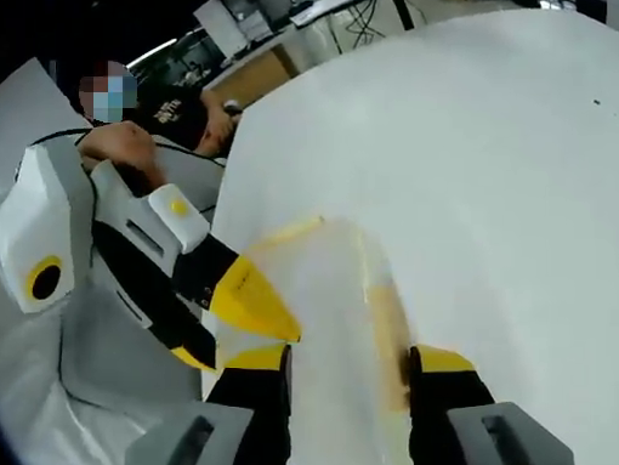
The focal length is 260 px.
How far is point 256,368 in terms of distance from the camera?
0.086m

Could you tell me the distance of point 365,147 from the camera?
0.295 meters

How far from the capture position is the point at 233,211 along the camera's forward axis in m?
0.372

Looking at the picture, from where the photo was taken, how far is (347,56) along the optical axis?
1.701 feet

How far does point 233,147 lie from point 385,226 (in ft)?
1.364

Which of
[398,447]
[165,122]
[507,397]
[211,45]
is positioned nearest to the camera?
[507,397]

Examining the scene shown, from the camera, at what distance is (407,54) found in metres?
0.394

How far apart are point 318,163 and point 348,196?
0.273 feet

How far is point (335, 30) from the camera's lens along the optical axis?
83.7 centimetres

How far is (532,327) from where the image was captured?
0.383ft

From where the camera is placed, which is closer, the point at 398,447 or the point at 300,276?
the point at 398,447

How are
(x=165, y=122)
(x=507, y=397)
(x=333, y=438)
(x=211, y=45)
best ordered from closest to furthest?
(x=507, y=397), (x=333, y=438), (x=165, y=122), (x=211, y=45)

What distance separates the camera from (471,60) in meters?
0.292

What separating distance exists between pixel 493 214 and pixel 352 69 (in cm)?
43.5

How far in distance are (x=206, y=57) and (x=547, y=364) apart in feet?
18.528

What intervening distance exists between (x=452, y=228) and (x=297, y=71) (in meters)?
2.232

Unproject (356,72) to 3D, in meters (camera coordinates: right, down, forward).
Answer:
(0.083, -0.322, 0.437)

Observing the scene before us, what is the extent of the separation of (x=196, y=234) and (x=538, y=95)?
0.393 m

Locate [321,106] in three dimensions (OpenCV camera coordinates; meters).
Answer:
(0.015, -0.223, 0.416)

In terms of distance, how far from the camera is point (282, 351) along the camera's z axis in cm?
10.0

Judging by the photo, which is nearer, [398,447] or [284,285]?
[398,447]

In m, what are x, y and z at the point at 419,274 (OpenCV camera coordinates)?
(0.085, 0.033, 0.185)

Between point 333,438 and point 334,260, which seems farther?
point 334,260
